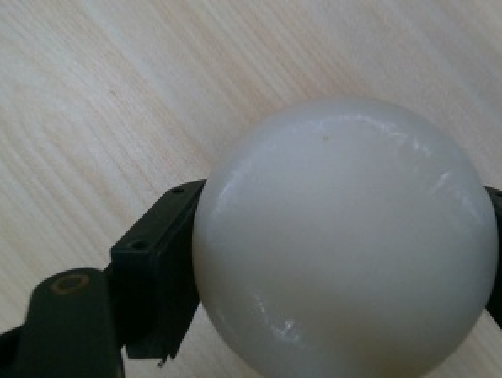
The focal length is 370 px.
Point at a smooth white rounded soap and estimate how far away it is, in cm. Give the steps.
Location: (346, 225)
Opposite edges: (194, 237), (496, 237)
Size in the image = 496 − 194 = 302 px
True size ≈ 6.3 cm
Depth = focal length × true size ÷ size in the image = 370 × 6.3 ÷ 302 = 7.7 cm
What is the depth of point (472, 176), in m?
0.075
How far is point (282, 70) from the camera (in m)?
0.124
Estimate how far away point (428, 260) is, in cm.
7.2
